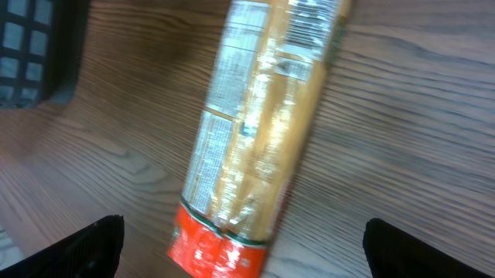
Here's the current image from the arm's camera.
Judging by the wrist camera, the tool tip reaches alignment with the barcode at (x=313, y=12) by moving up.
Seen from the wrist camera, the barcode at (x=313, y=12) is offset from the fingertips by 42 millimeters to the right.
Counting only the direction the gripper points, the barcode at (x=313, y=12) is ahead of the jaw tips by 102 millimeters.
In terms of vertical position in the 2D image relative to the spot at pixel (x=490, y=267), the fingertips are further up.
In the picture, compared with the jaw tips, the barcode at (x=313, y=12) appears higher.
